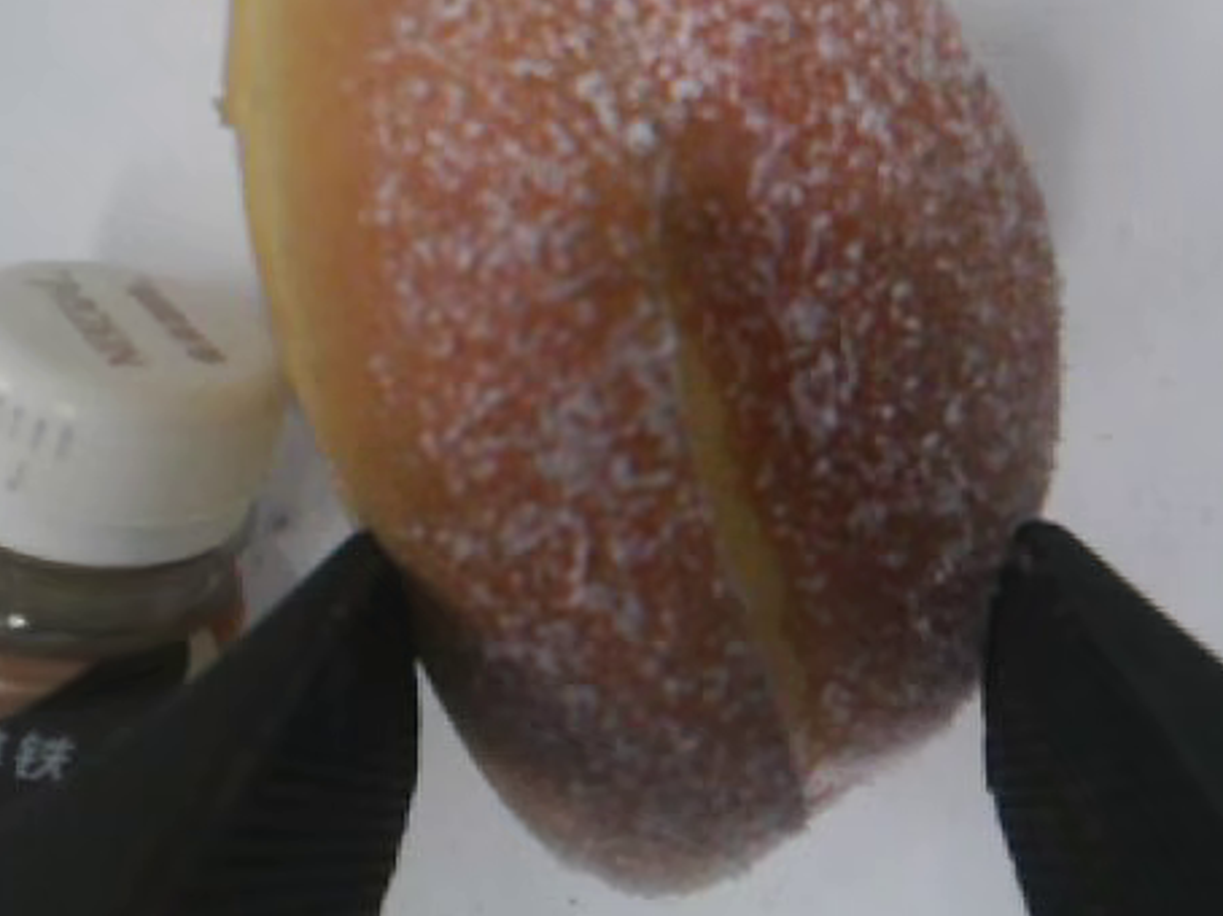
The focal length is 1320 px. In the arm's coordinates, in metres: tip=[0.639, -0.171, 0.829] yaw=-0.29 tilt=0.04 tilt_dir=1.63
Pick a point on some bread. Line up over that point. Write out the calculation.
Bread: at (645, 211)
Where the gripper would land: (695, 565)
Offset right in the picture ≈ -0.003 m
Offset up in the picture ≈ 0.039 m
Picture right, in the arm's axes = (cos(yaw), sin(yaw)) = (cos(-0.29), sin(-0.29)) = (0.958, -0.286)
Picture up, in the arm's axes = (-sin(yaw), cos(yaw)) = (0.286, 0.958)
Move = offset right × picture right + offset up × picture up = -0.003 × (0.958, -0.286) + 0.039 × (0.286, 0.958) = (0.008, 0.038) m
New position = tip + move = (0.639, -0.171) + (0.008, 0.038) = (0.647, -0.133) m
Length of the move = √(0.008² + 0.038²) = 0.039 m
Lined up before moving (within 0.02 m)? 0.039 ≥ 0.02, so no
